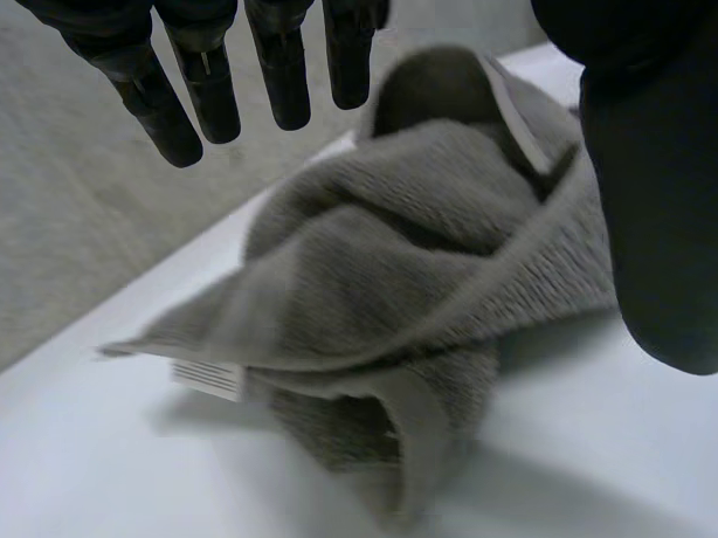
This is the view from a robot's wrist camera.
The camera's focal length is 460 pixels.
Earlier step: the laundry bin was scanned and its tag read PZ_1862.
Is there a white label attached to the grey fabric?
Yes, a small white label
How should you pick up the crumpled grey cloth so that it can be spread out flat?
Pinch an edge or corner and lift gently
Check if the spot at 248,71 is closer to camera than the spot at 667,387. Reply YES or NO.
NO
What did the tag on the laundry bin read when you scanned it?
PZ_1862
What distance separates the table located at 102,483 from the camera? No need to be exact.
approx. 32 centimetres
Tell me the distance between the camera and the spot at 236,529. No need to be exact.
approx. 25 centimetres
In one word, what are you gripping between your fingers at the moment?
Nothing
